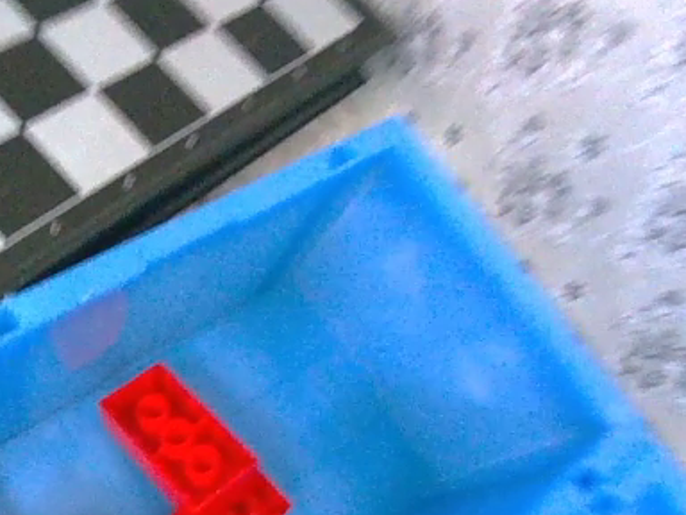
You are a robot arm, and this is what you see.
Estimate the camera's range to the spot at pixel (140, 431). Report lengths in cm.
approximately 26.9 cm
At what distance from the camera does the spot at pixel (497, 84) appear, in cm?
approximately 40.4 cm
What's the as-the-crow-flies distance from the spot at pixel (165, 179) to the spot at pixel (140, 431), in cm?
approximately 11.2 cm
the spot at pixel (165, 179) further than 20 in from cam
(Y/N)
N
